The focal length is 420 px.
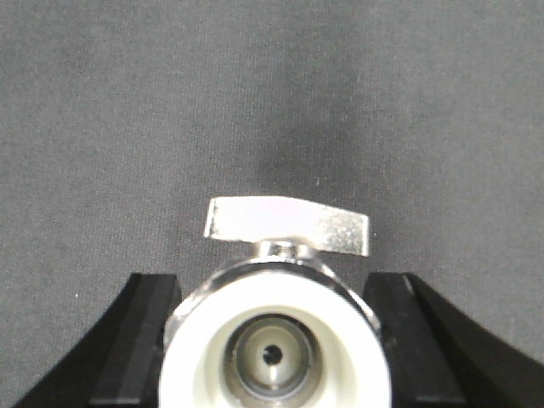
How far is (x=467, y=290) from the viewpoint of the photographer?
270 mm

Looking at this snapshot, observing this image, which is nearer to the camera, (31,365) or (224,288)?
(224,288)

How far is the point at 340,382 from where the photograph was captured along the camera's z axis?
109mm

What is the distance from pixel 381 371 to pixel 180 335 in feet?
0.149

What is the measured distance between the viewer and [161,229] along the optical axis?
0.270m

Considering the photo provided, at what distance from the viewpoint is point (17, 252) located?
0.261m

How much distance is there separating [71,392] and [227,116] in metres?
0.230

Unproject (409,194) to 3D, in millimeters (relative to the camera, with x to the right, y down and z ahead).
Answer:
(91, 3, 278)

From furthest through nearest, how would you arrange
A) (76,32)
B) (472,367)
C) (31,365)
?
(76,32), (31,365), (472,367)

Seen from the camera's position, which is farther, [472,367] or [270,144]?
[270,144]

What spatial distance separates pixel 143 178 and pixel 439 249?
199 mm

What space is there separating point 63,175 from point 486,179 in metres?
0.278

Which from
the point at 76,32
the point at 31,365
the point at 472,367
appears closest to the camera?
the point at 472,367

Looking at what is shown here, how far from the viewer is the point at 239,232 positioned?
134 mm

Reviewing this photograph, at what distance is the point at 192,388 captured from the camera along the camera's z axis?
94 mm

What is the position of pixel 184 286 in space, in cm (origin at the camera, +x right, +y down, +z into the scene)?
(-5.2, 5.8, 25.2)

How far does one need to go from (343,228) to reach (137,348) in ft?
0.256

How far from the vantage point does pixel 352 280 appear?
9.97 inches

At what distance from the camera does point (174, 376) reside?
0.091 m

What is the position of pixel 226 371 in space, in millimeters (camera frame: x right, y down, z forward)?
(-12, 50, 116)

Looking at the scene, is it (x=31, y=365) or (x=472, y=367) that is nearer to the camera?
(x=472, y=367)

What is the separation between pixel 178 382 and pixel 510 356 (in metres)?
0.067

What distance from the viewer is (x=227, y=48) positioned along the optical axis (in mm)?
293
